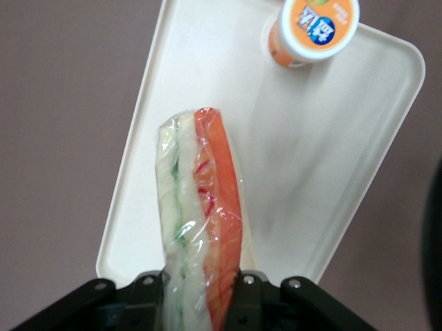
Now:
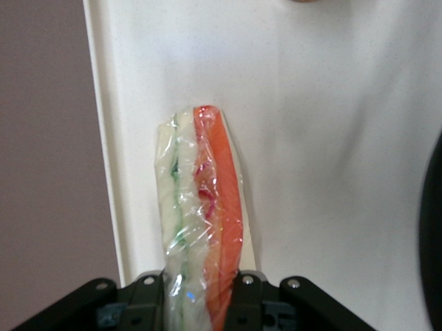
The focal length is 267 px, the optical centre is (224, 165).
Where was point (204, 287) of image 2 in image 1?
moved
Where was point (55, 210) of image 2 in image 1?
[87, 135]
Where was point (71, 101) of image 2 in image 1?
[126, 71]
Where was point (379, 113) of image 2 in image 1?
[307, 145]
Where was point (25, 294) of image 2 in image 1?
[43, 184]
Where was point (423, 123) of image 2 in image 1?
[330, 159]
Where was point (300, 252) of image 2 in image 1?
hidden
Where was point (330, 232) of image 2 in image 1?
[256, 208]
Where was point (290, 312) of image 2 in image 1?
on the gripper
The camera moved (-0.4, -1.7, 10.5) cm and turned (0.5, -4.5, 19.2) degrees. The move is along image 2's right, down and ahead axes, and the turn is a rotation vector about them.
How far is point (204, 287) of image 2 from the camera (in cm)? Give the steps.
In image 1: it moved, so can't triangulate
Depth: about 11.3 cm
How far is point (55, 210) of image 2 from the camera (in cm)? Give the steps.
In image 1: (87, 135)
Lens distortion: small
Without the rotation = (87, 135) rotated by (-0.5, 4.5, -19.2) degrees = (110, 180)
Disparity in x = 110 - 55 = 55 px
Pixels from centre = 110 - 224 = -114 px
Depth = (focal length * move right - pixels from centre * move ahead) / disparity = (267 * (-0.4) - (-114) * 10.5) / 55 = (-106.8 - (-1197)) / 55 = 1090.2 / 55 = 19.8 cm
